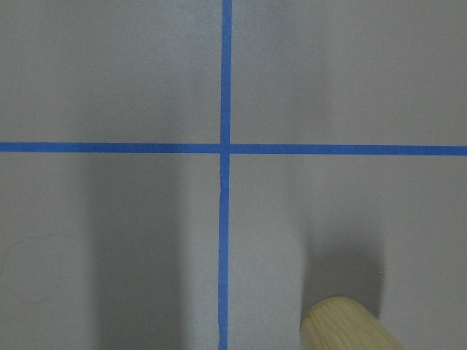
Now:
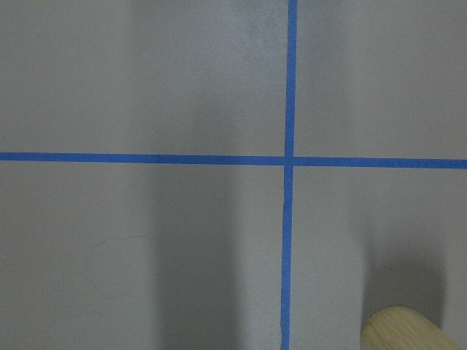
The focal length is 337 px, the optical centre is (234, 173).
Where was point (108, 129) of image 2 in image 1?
[21, 114]
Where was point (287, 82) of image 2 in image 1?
[222, 63]
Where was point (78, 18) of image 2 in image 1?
out of view
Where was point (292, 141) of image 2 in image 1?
[229, 127]
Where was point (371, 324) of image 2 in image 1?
[309, 316]
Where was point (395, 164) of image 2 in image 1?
[335, 151]
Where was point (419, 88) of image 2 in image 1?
[358, 71]
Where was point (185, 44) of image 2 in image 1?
[109, 18]
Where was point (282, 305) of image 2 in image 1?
[220, 301]
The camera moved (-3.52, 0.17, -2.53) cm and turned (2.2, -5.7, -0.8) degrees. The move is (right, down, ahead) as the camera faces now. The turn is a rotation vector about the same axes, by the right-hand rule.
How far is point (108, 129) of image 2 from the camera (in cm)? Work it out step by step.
In image 1: (21, 114)
Lens distortion: small
Without the rotation = (21, 114) rotated by (-2.2, 5.7, 0.8) degrees = (67, 128)
Parallax in x = 67 - 108 = -41 px
Pixels from centre = 67 - 234 = -167 px
Depth = (focal length × move right - pixels from centre × move ahead) / parallax = (337 × (-3.52) - (-167) × (-2.53)) / (-41) = (-1186.24 - 422.51) / (-41) = -1608.75 / (-41) = 39.2 cm
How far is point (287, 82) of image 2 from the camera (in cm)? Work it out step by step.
In image 1: (222, 63)
Lens distortion: small
Without the rotation = (222, 63) rotated by (-2.2, 5.7, 0.8) degrees = (257, 77)
Parallax in x = 257 - 287 = -30 px
Pixels from centre = 257 - 234 = 23 px
Depth = (focal length × move right - pixels from centre × move ahead) / parallax = (337 × (-3.52) - 23 × (-2.53)) / (-30) = (-1186.24 - (-58.19)) / (-30) = -1128.05 / (-30) = 37.6 cm
